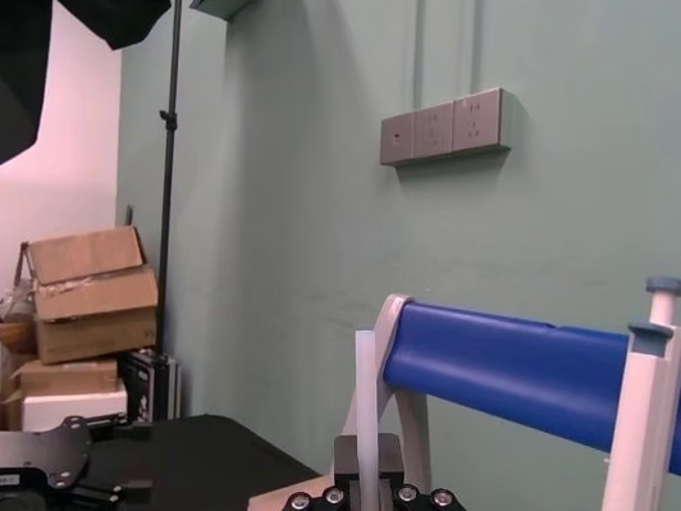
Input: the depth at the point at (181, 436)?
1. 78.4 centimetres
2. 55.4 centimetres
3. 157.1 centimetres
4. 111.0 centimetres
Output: 1
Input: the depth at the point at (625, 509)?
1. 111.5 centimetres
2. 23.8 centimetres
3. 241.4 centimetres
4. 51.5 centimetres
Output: 2
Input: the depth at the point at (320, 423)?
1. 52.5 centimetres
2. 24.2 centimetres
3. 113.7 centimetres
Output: 3
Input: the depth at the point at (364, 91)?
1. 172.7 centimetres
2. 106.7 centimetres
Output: 2
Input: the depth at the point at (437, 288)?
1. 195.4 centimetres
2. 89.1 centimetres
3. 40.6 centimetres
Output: 2
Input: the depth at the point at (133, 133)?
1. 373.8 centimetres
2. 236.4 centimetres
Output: 2
